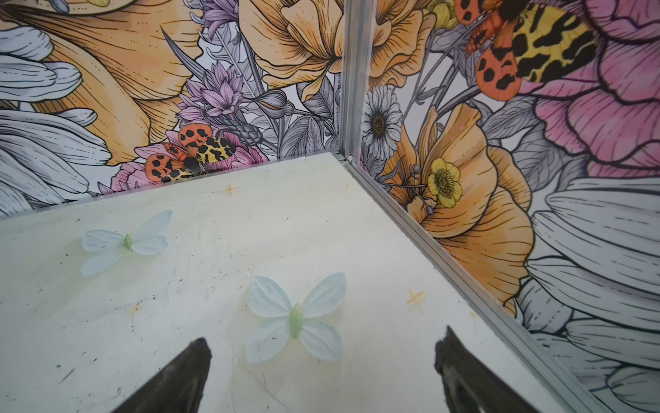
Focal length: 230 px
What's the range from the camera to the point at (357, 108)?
~44.4 centimetres

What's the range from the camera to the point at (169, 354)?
~19.9 centimetres

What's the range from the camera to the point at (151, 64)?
~32.2 centimetres

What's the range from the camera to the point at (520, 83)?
~21.2 centimetres

